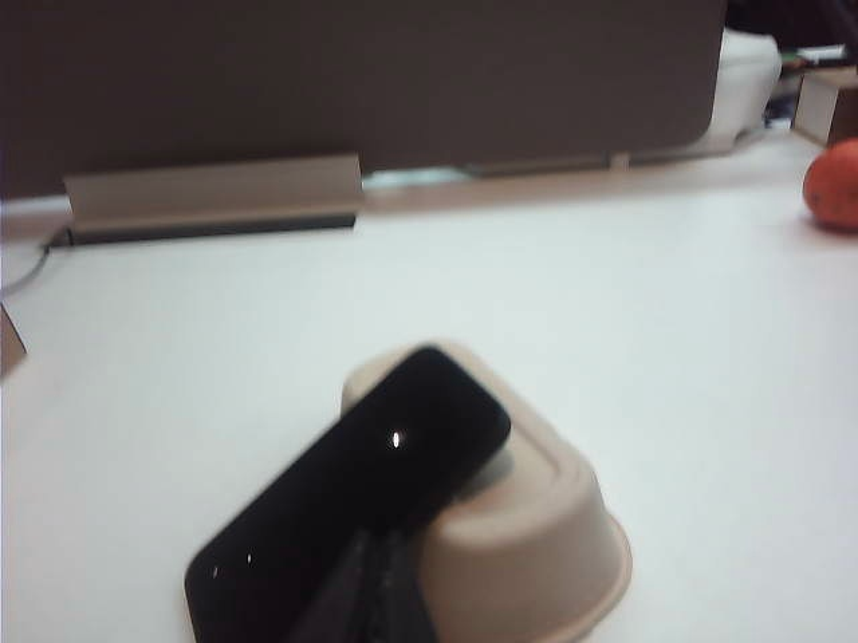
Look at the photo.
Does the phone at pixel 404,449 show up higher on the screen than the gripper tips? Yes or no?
yes
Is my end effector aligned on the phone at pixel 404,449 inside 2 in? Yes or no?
no
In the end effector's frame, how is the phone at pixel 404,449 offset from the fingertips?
left: 0.3 in / down: 4.5 in / forward: 5.6 in
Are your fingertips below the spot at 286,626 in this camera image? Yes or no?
no
